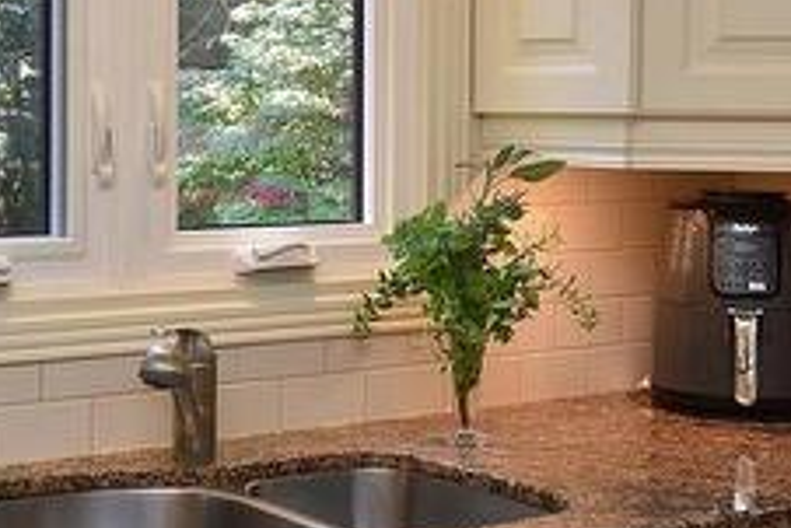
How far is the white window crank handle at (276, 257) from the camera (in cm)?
222.7
